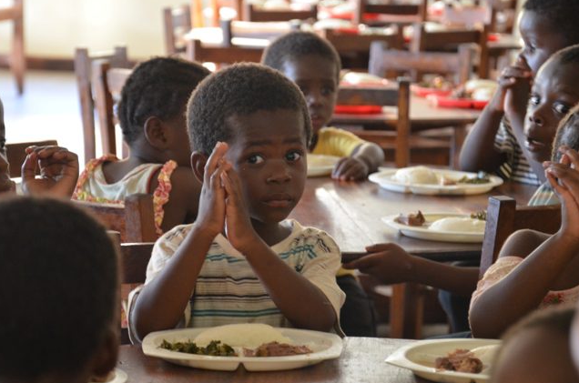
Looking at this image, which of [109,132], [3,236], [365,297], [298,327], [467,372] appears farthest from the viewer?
[109,132]

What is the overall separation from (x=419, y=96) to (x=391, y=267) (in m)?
2.77

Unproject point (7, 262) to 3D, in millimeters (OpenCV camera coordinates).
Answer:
(-259, 65, 1051)

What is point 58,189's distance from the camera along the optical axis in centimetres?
225

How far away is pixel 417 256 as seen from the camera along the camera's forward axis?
100.0 inches

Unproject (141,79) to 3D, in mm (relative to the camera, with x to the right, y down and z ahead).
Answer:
(-389, -294, 3018)

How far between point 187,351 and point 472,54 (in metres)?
3.77

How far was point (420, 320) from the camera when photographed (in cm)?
384

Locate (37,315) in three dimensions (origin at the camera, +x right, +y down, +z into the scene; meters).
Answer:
(-0.23, 0.11, 1.05)

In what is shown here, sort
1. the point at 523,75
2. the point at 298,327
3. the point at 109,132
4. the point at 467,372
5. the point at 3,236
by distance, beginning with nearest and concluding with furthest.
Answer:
the point at 3,236
the point at 467,372
the point at 298,327
the point at 523,75
the point at 109,132

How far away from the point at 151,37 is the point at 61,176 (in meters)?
10.1

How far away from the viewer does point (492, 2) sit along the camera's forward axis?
7.28 meters

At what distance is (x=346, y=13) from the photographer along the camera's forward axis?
28.1 ft

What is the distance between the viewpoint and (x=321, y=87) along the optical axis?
3836 millimetres

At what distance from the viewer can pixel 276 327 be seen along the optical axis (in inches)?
77.5

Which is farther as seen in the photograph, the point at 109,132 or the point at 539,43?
the point at 109,132

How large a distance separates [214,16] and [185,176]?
550 cm

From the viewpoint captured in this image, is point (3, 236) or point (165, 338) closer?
point (3, 236)

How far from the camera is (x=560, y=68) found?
2671 mm

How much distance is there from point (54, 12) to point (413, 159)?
7618 mm

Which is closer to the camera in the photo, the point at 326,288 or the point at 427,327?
the point at 326,288

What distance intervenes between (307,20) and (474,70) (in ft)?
3.78

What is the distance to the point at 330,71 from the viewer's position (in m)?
3.87
